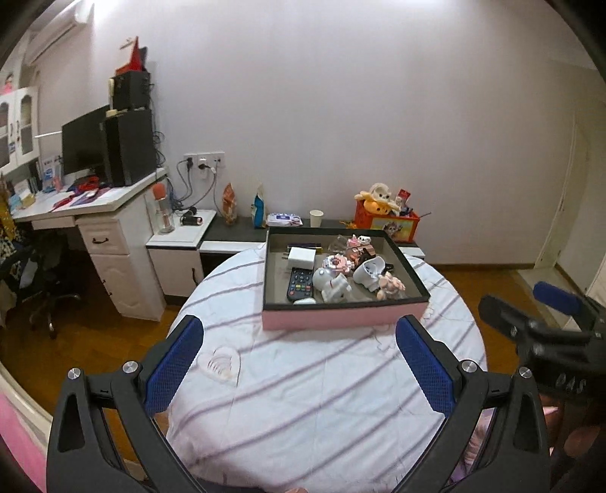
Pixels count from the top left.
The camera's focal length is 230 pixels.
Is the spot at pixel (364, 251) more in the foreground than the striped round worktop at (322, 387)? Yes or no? No.
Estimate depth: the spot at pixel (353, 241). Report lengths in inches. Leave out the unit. 21
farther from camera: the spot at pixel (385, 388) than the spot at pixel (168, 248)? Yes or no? No.
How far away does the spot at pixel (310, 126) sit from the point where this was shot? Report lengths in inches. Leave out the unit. 44
